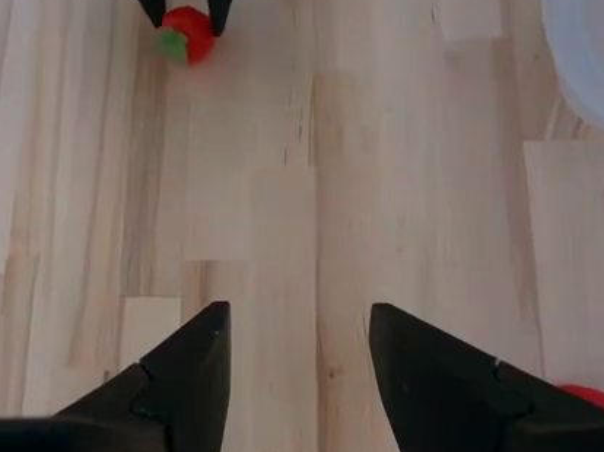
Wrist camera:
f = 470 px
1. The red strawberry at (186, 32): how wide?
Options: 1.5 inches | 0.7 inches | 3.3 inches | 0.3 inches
1.5 inches
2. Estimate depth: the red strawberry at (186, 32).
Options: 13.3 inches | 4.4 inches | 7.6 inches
13.3 inches
